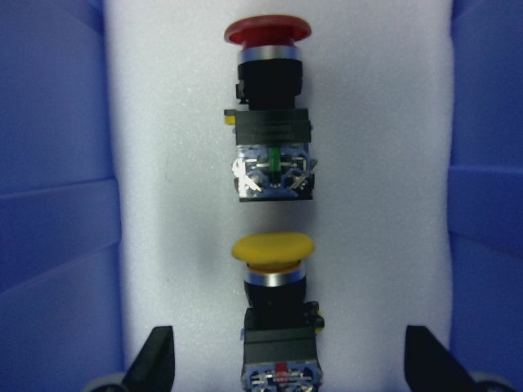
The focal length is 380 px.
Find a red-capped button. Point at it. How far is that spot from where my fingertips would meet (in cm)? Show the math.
Where the fingertips would meet: pixel (293, 333), depth: about 16.0 cm
Red-capped button: pixel (262, 30), depth: about 15.6 cm
Ahead = object depth - fingertip depth = 15.6 - 16.0 = -0.4 cm
Right of the fingertips: about -1.3 cm
Down from the fingertips: about -12.6 cm
Distance = sqrt(ahead^2 + right^2 + down^2) = sqrt((-0.4)^2 + (-1.3)^2 + (-12.6)^2) = 12.7 cm
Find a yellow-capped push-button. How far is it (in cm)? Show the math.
Location: (274, 251)
Opposite edges: (232, 251), (312, 251)
Apparent span = 312 - 232 = 80 px
True span: about 3.6 cm
Distance from the camera = focal length * true span / apparent span = 380 * 3.6 / 80 = 17.1 cm
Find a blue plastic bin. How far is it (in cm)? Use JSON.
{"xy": [60, 324], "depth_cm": 14.7}
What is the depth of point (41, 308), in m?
0.135
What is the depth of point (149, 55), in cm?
18.8
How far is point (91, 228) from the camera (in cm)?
16.9
